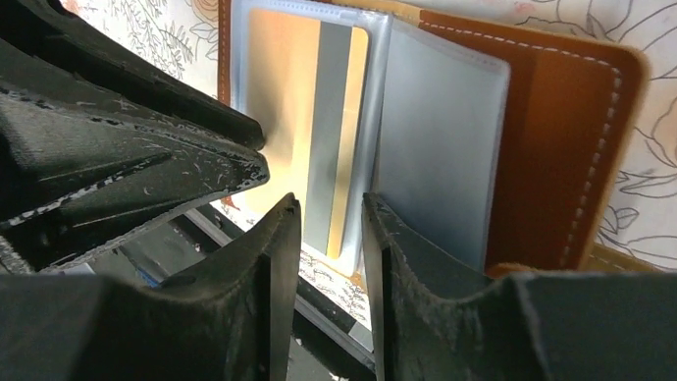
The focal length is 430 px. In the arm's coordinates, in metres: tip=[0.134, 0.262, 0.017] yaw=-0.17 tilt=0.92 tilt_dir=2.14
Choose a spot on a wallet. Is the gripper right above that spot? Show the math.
Wallet: at (579, 77)
Spot straight below the gripper: (343, 197)
Gap right in the picture: about 0.070 m
Gap up in the picture: about 0.047 m
Picture right, in the arm's axes = (cos(yaw), sin(yaw)) = (cos(-0.17), sin(-0.17)) = (0.986, -0.169)
Picture up, in the arm's axes = (-sin(yaw), cos(yaw)) = (0.169, 0.986)
Move = gap right * picture right + gap up * picture up = 0.070 * (0.986, -0.169) + 0.047 * (0.169, 0.986) = (0.077, 0.035) m
Goal = tip + move = (0.134, 0.262) + (0.077, 0.035) = (0.211, 0.297) m
Length of the move = sqrt(0.077^2 + 0.035^2) = 0.085 m
Lined up (within 0.02 m)? 0.085 >= 0.02, so no
